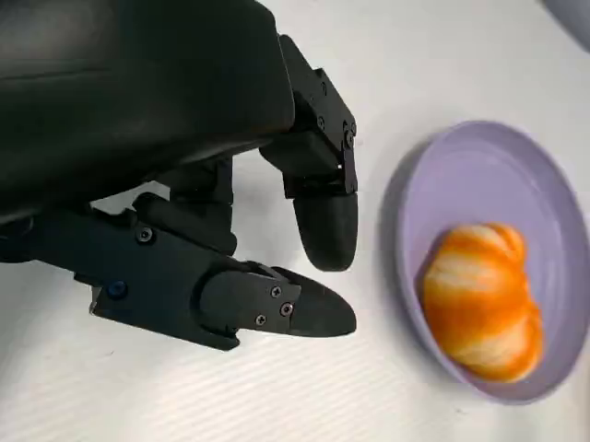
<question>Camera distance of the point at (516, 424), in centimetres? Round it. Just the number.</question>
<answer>27</answer>
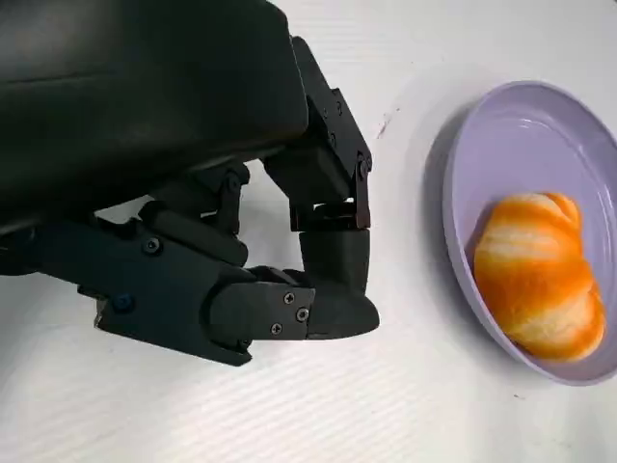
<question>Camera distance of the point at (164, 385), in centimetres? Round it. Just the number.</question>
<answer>16</answer>
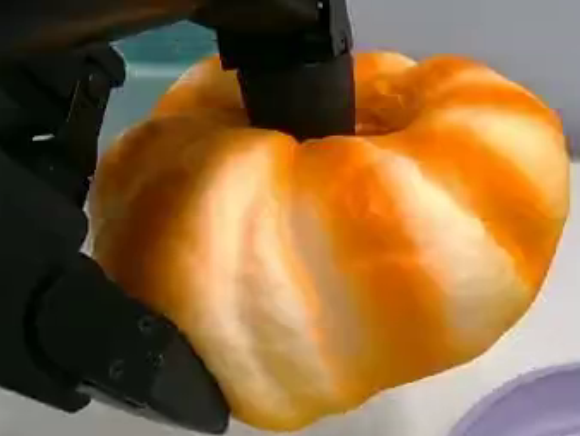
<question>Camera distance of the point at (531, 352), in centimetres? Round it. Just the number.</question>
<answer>31</answer>
